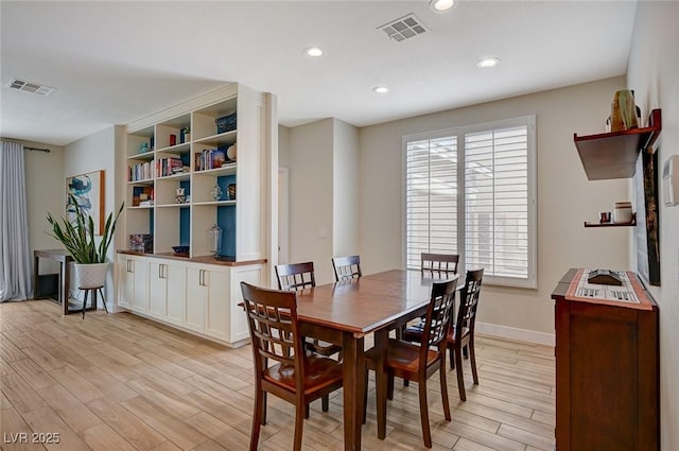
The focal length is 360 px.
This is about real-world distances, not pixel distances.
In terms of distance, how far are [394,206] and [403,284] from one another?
213 cm

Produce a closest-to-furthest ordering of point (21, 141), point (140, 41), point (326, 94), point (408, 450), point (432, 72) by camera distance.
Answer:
point (408, 450) < point (140, 41) < point (432, 72) < point (326, 94) < point (21, 141)

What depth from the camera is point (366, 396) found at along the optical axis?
7.65ft

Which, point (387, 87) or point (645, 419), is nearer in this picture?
point (645, 419)

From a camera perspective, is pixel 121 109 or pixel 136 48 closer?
pixel 136 48

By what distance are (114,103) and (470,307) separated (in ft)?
14.5

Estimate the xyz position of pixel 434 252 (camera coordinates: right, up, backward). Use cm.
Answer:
(118, -33, -448)

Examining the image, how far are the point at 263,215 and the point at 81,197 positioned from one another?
12.9 ft

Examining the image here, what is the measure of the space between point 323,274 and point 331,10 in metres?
3.30

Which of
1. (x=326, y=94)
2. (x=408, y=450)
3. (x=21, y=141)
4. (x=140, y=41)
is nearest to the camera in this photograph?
(x=408, y=450)

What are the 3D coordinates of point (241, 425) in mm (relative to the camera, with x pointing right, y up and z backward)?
(-625, -1270, -2287)

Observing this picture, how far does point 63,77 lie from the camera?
3.46 m

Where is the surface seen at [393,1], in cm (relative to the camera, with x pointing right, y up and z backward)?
(34, 141, -226)

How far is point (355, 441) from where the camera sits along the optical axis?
71.8 inches

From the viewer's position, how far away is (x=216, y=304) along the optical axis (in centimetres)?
375

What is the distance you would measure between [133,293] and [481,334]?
14.8 ft

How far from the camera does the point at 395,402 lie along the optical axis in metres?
2.57

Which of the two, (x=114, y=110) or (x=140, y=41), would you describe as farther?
(x=114, y=110)

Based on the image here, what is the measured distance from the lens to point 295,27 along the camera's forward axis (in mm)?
2549

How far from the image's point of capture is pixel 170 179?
4.69 meters

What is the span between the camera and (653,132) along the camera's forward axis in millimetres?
1552

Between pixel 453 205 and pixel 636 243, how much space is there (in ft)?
6.53

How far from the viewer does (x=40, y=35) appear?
2672mm
